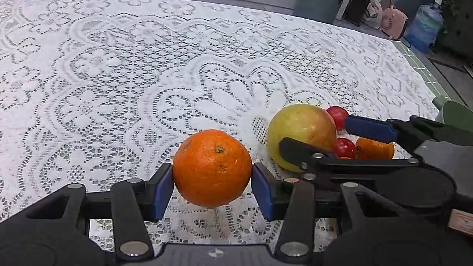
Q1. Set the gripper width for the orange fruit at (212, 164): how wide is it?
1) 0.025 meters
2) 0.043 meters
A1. 2

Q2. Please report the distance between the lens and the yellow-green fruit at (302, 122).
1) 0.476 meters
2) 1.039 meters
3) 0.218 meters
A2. 3

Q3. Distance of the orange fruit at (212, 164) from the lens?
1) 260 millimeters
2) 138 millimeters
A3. 2

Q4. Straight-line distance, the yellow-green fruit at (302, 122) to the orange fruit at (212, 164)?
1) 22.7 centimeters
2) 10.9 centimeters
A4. 2

